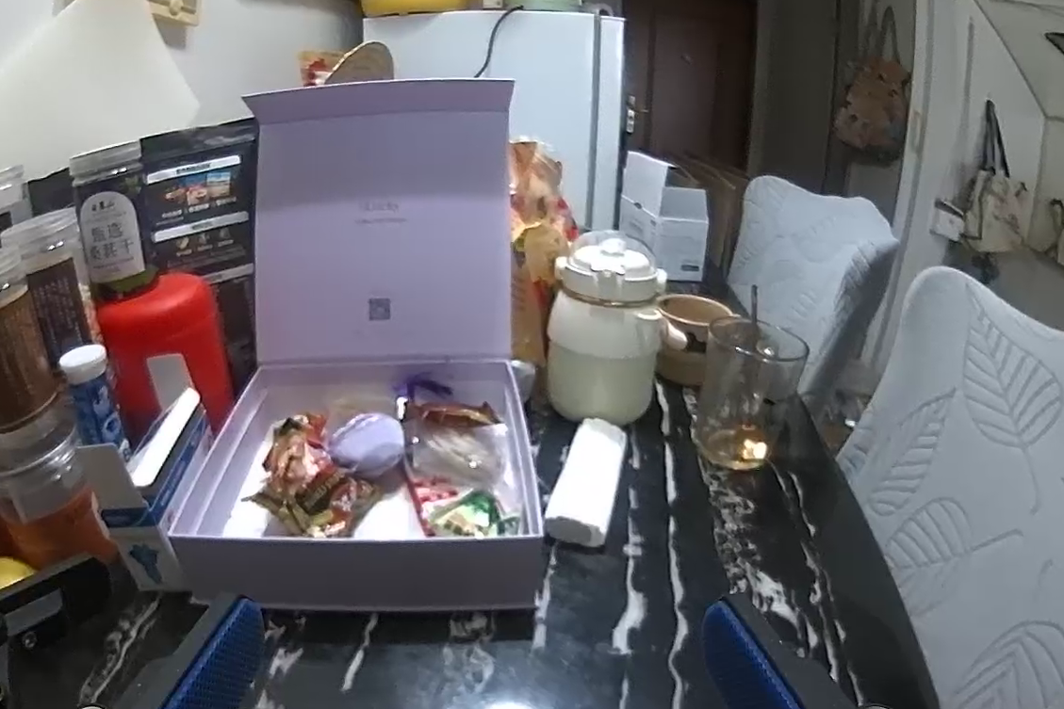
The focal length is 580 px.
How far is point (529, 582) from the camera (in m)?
0.328
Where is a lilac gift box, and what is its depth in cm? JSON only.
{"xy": [354, 571], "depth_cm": 31.6}
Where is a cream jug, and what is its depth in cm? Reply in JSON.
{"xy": [604, 345], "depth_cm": 45.2}
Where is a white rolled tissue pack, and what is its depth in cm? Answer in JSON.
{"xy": [588, 481], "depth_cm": 41.3}
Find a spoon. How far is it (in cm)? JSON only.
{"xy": [754, 306], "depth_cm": 45.4}
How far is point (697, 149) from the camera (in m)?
3.380
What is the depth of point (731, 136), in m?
3.264
